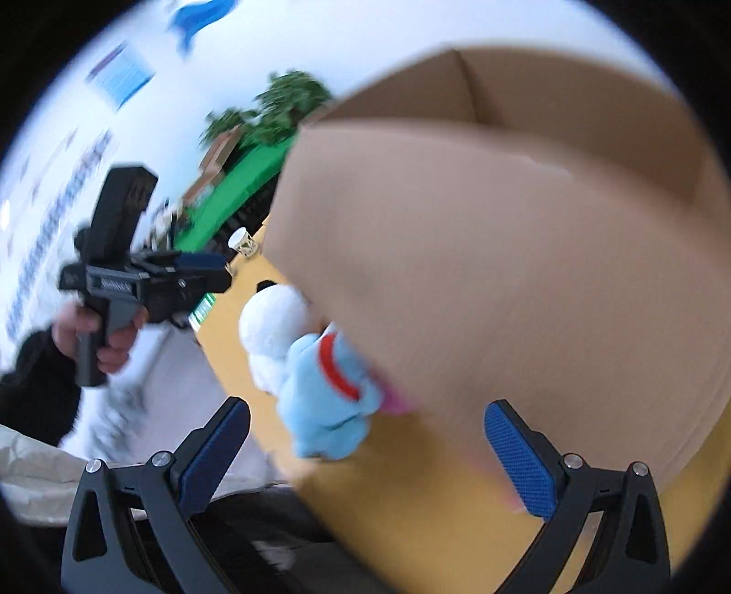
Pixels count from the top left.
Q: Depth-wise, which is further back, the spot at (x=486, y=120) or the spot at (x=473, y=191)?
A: The spot at (x=486, y=120).
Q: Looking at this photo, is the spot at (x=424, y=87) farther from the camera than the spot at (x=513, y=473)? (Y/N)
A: Y.
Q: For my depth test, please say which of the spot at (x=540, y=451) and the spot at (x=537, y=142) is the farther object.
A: The spot at (x=537, y=142).
